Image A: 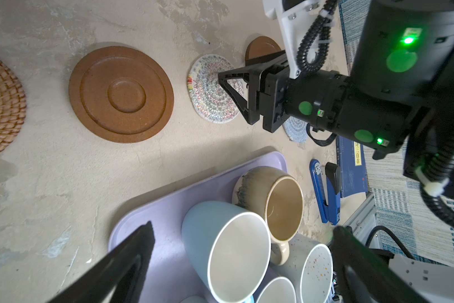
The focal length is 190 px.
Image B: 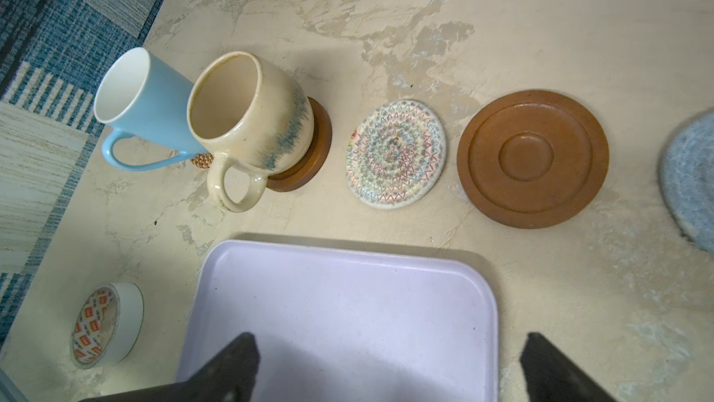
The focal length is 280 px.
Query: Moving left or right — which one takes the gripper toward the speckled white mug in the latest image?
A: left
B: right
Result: A: left
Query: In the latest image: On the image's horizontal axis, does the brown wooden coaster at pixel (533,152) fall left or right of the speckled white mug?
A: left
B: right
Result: B: right
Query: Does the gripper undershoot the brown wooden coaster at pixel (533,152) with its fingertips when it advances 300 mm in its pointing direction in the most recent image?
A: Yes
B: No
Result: B: No
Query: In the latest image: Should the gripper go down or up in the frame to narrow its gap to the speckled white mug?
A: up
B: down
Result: A: up
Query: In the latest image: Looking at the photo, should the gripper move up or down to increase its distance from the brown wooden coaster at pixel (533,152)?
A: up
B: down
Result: B: down
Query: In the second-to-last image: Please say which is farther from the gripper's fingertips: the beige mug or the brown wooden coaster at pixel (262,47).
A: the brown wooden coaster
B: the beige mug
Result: A: the brown wooden coaster
